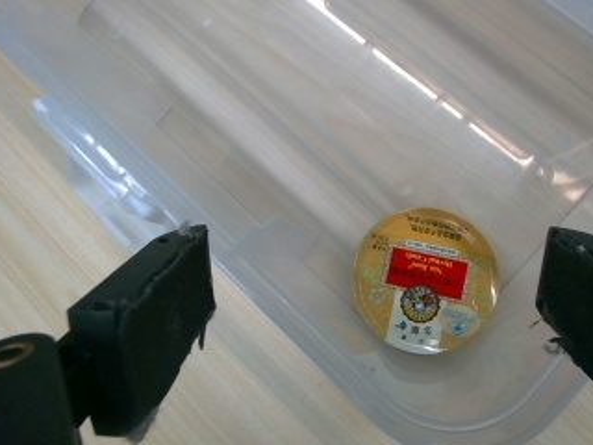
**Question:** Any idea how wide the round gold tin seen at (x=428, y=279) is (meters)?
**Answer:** 0.067 m

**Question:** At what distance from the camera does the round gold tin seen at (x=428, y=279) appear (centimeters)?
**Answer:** 18.9 cm

